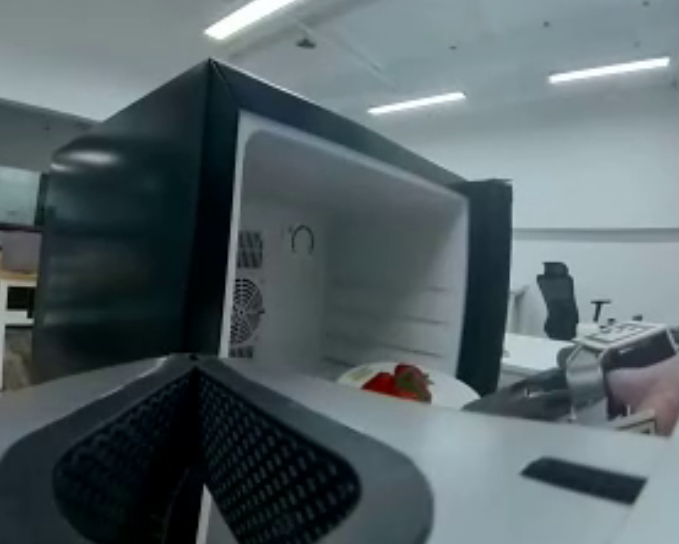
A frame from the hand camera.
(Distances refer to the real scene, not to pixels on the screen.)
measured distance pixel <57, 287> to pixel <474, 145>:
5.446 m
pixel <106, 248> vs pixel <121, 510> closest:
Pixel <121, 510>
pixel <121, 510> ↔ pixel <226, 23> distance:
3.181 m
